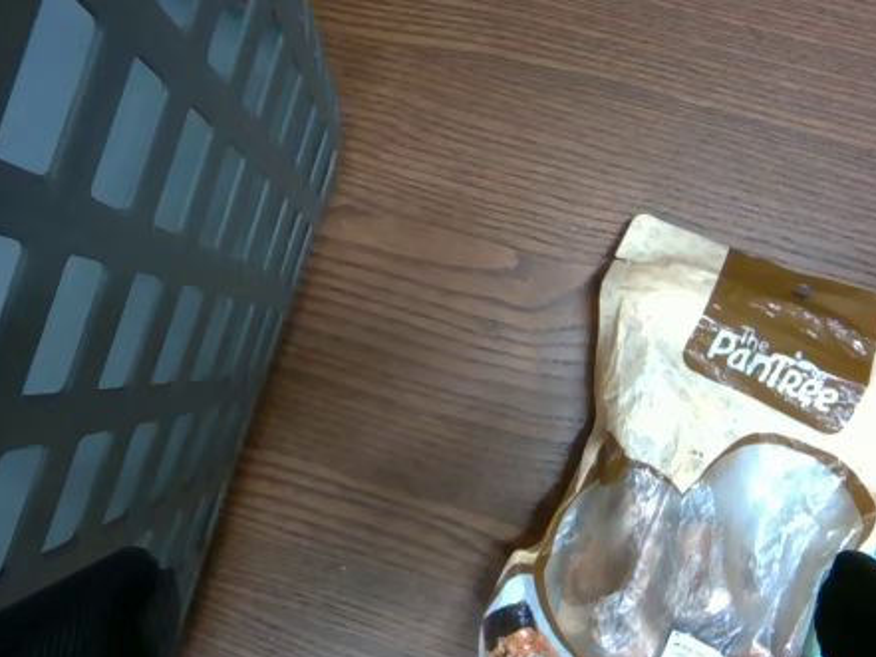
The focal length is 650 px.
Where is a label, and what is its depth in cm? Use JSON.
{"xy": [787, 334], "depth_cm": 26.2}
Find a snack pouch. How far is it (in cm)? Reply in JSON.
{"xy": [793, 390], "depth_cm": 25.9}
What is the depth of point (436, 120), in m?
0.306
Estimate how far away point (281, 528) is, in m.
0.303
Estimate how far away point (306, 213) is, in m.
0.269
